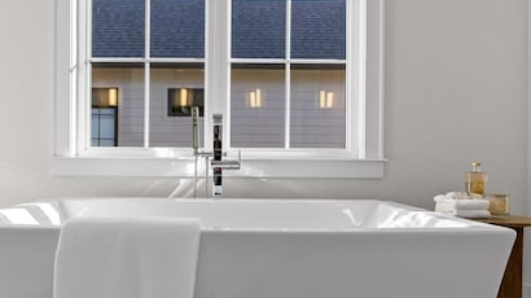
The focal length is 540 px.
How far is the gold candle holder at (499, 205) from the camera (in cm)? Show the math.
Edge pixels: (486, 197), (510, 197)
Real size ~ 9.8 cm
Size in the image = 510 - 486 = 24 px
Distance from the camera = focal length * real size / size in the image = 540 * 9.8 / 24 = 220.5 cm
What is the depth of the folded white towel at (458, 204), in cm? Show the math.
Edge pixels: (435, 204), (489, 204)
Real size ~ 21.3 cm
Size in the image = 489 - 435 = 54 px
Distance from the camera = focal length * real size / size in the image = 540 * 21.3 / 54 = 213.0 cm
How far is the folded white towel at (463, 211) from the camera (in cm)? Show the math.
Edge pixels: (434, 206), (490, 213)
Real size ~ 22.0 cm
Size in the image = sqrt((490 - 434)**2 + (213 - 206)**2) = 56 px
Distance from the camera = focal length * real size / size in the image = 540 * 22.0 / 56 = 212.1 cm
